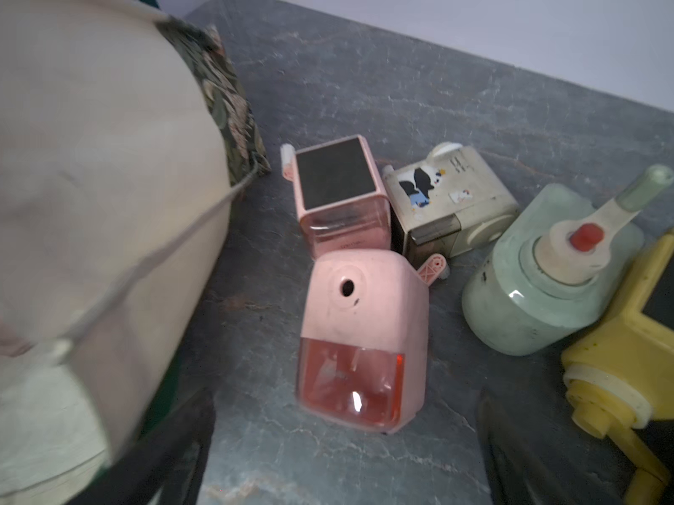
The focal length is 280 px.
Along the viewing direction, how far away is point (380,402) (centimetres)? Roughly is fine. 12 cm
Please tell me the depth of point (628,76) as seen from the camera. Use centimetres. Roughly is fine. 26 cm
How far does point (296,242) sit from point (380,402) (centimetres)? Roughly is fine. 15 cm
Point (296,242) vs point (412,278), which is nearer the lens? point (412,278)
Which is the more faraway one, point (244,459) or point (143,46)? point (244,459)
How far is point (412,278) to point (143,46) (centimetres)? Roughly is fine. 19 cm
